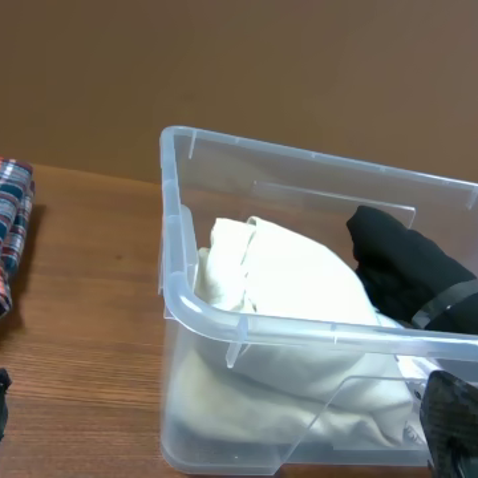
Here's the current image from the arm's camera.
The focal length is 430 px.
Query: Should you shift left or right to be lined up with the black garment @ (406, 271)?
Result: Right.
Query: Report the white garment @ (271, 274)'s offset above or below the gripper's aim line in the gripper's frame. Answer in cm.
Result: 8.3 centimeters down.
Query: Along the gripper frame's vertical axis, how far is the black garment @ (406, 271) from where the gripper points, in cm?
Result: 11.2 centimeters down.
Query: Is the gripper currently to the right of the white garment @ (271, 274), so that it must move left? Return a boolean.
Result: False
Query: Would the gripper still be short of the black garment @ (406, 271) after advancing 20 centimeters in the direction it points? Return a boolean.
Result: True
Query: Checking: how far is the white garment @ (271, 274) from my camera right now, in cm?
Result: Approximately 30.4 centimeters.
